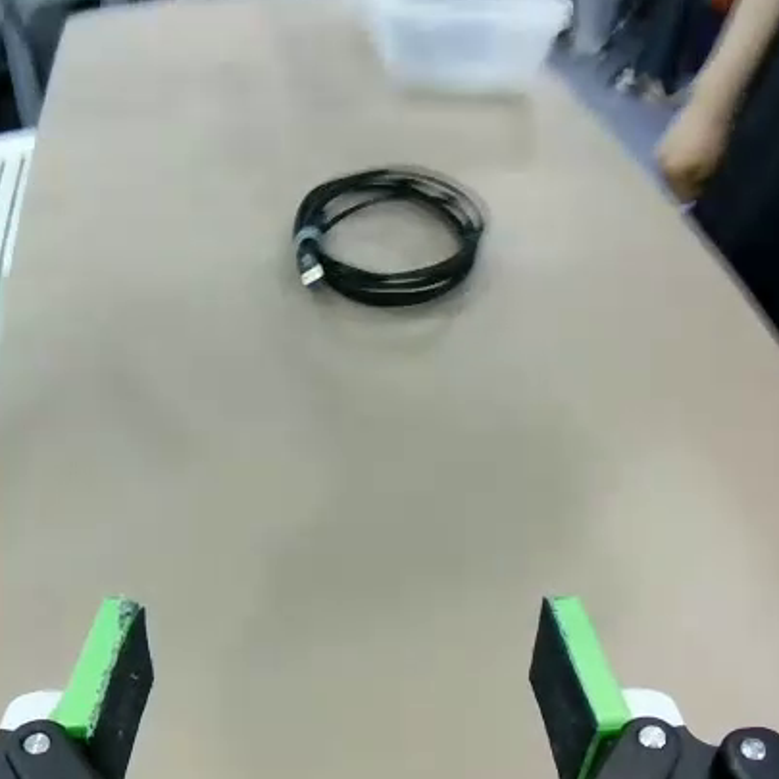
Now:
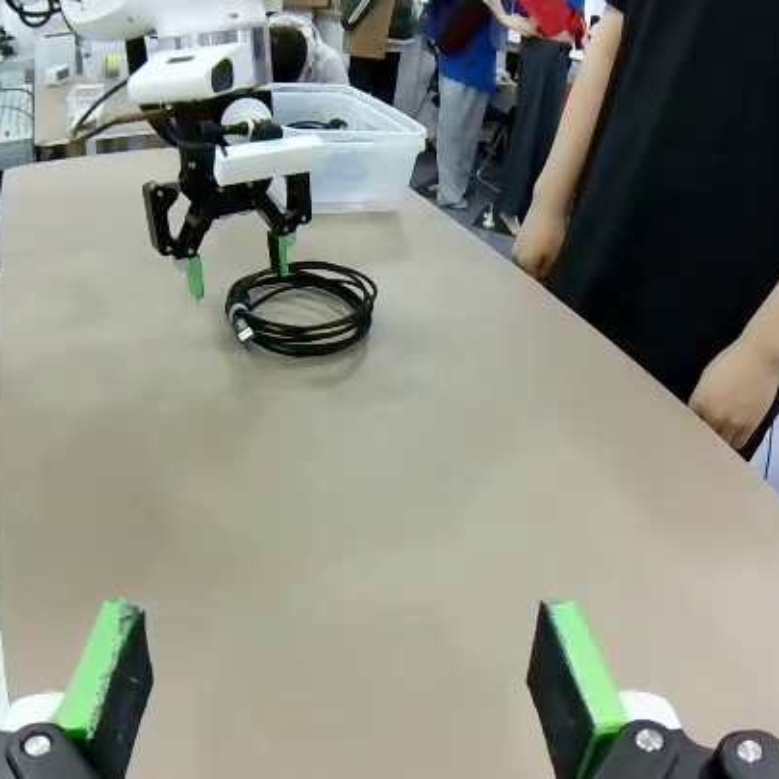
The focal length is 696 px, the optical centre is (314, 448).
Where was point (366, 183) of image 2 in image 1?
[491, 62]
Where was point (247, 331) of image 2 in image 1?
[315, 271]
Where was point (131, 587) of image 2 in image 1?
hidden
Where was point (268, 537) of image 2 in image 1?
[300, 592]
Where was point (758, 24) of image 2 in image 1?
out of view
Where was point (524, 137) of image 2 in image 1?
out of view
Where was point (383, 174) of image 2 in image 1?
[513, 52]
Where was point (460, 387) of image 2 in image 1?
[578, 372]
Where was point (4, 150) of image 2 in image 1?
out of view
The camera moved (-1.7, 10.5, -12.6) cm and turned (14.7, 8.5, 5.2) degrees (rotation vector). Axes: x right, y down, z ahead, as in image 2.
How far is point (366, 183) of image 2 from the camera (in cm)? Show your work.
In image 1: (491, 62)
Lens distortion: too large to triangulate
Depth ≈ 86.1 cm
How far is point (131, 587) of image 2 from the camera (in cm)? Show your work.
In image 1: hidden, so can't triangulate
Depth ≈ 40.3 cm
